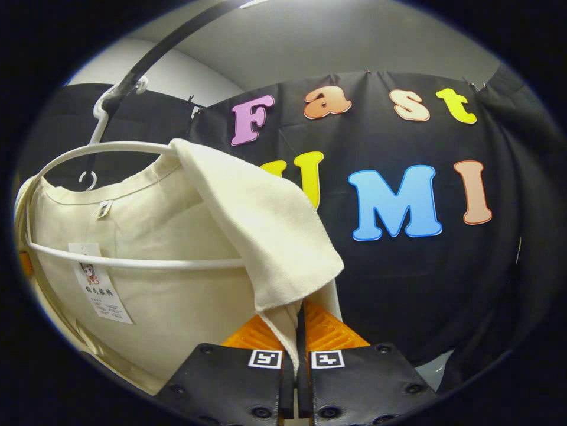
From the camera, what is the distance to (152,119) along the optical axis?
867mm

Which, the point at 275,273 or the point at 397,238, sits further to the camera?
the point at 397,238

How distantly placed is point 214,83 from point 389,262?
2943 mm

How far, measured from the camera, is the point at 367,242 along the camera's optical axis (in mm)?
629

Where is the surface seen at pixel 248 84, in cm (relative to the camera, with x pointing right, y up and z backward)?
(-57.4, 222.1, -220.3)

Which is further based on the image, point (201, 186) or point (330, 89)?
point (330, 89)

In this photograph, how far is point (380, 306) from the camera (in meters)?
0.58

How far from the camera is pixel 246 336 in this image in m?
0.08

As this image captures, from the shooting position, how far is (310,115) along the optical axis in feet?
2.50

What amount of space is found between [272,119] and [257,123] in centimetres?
8.8

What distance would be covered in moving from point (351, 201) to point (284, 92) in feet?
2.51

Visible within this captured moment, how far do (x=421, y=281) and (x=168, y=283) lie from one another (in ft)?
2.57

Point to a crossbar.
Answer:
(140,263)

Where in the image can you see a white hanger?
(111, 148)

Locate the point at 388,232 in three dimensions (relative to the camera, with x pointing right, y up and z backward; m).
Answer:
(0.382, -0.080, -0.604)

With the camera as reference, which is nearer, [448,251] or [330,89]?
[448,251]

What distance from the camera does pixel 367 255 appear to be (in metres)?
0.63

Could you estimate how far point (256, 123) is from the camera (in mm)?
876

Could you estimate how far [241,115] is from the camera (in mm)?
919
